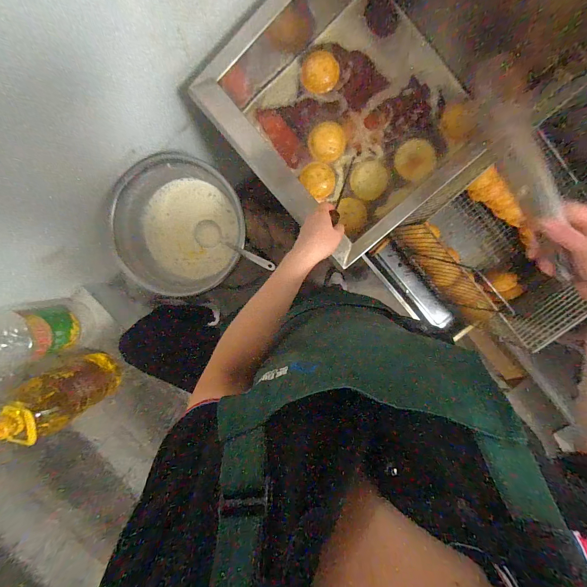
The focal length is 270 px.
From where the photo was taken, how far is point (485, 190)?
2.273ft

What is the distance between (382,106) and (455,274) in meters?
0.46

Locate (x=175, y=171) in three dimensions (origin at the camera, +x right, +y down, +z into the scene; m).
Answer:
(-0.292, -0.302, 0.678)

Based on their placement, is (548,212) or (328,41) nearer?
(548,212)

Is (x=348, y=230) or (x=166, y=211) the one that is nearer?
(x=348, y=230)

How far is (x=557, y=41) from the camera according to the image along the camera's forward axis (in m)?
0.48

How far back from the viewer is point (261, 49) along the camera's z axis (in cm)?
54.7

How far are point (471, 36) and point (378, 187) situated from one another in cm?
31.7

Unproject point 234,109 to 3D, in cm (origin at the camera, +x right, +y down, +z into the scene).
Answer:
(-10.6, -33.0, 49.2)

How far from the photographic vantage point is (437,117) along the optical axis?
0.58 meters

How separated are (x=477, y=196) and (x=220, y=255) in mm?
679

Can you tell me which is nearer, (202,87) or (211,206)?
(202,87)

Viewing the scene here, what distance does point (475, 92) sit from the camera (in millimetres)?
560

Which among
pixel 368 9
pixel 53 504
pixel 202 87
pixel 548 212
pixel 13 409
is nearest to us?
pixel 548 212

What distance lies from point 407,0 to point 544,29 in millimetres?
254

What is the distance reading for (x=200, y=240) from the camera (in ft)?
2.31

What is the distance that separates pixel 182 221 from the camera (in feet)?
2.29

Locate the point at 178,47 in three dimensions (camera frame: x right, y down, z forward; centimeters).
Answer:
(-20.1, -42.9, 47.8)

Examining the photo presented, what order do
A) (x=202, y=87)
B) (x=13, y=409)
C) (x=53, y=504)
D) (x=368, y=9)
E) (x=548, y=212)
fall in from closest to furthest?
(x=548, y=212) → (x=202, y=87) → (x=368, y=9) → (x=13, y=409) → (x=53, y=504)

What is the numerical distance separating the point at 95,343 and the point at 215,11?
0.97m

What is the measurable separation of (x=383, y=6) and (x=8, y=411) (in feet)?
3.99

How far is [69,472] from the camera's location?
0.80 meters

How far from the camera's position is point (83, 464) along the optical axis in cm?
83.2
